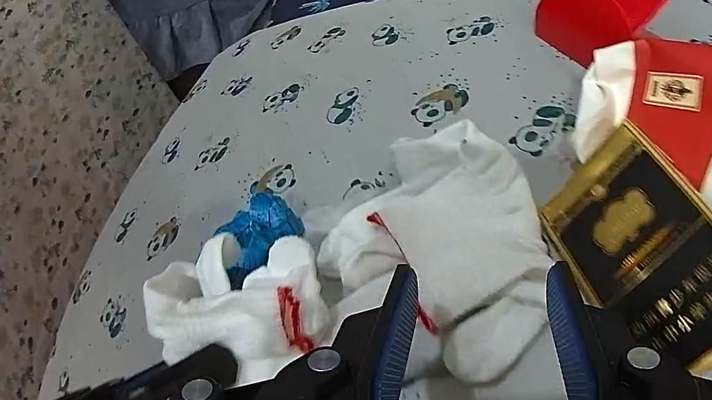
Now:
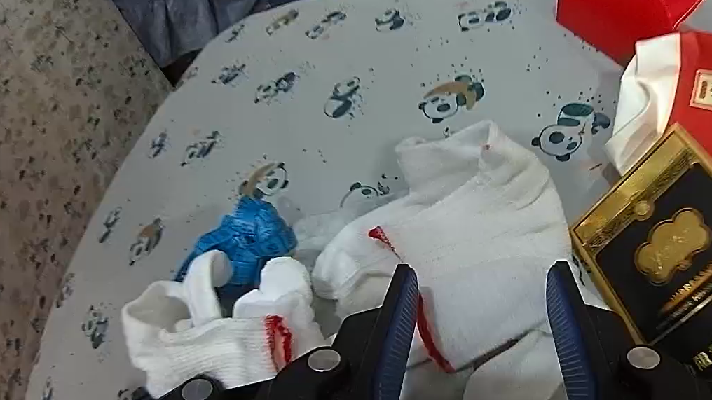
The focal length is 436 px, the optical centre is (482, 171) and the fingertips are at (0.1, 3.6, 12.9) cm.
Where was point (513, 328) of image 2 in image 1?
[488, 292]
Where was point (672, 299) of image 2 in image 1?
[623, 266]
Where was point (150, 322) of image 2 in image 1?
[168, 295]
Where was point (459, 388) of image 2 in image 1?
[441, 345]
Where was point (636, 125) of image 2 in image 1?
[594, 121]
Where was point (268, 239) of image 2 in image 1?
[279, 227]
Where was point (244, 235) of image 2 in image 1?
[258, 223]
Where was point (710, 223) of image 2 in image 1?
[653, 201]
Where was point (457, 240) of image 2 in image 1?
[440, 221]
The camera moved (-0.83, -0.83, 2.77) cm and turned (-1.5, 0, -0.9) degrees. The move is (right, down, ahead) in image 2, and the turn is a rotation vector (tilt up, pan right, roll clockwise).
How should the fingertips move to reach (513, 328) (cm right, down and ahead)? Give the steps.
Same point in image 1: (488, 292)
Lens distortion: too large to triangulate
Depth by eye ≈ 12.9 cm
Right of the camera ≈ 1.0 cm
Down from the camera ≈ 4.9 cm
From the fingertips = (right, down, depth) - fingertips = (1.0, 4.9, 12.9) - (0.1, 3.6, 12.9) = (0.9, 1.3, 0.0) cm
If I closed now, would that point be between the fingertips? maybe
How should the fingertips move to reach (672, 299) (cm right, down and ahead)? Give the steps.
Same point in image 1: (623, 266)
Lens distortion: too large to triangulate
Depth by eye ≈ 11.9 cm
Right of the camera ≈ 5.8 cm
Down from the camera ≈ 3.9 cm
From the fingertips = (right, down, depth) - fingertips = (5.8, 3.9, 11.9) - (0.1, 3.6, 12.9) = (5.7, 0.3, -1.0) cm
If I closed now, would that point be between the fingertips? no
